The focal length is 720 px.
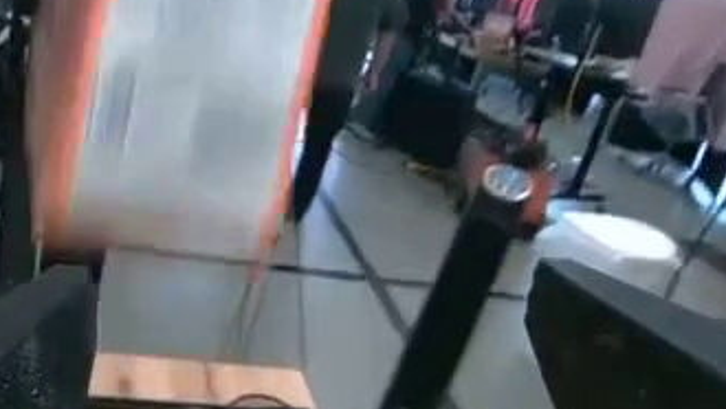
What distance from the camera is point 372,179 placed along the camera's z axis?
4.792 meters

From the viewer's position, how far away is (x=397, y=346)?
2958 mm

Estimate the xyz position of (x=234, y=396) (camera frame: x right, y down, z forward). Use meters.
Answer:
(-0.177, 0.260, 0.972)

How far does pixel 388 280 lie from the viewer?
137.24 inches

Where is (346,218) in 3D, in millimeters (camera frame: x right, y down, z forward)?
(-107, 75, 4023)

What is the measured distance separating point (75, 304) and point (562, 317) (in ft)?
0.217

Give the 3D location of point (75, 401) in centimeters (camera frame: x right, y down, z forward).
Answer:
(-3.8, 2.6, 9.2)

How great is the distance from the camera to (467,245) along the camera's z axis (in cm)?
174.8

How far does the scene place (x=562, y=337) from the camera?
0.105m

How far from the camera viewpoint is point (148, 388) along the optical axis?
0.927 metres

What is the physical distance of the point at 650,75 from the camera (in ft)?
16.706

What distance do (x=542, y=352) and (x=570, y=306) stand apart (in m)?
0.012

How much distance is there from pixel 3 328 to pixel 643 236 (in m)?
3.296

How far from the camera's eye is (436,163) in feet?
17.536

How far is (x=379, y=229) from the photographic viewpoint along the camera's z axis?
4035 mm

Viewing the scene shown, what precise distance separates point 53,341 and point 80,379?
0.037 feet
